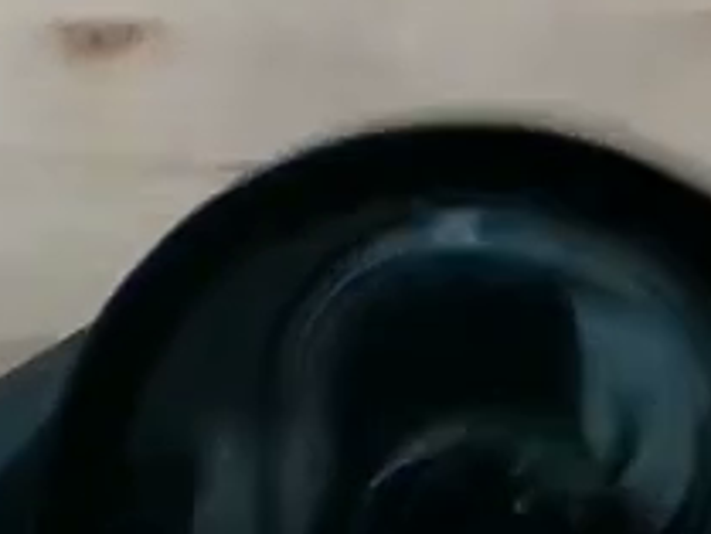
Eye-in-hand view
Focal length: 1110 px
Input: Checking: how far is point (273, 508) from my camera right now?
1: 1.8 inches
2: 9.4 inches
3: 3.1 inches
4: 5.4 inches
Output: 3
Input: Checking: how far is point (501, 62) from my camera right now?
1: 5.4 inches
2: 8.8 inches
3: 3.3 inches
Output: 2
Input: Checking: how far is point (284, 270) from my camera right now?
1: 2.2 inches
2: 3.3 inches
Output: 2
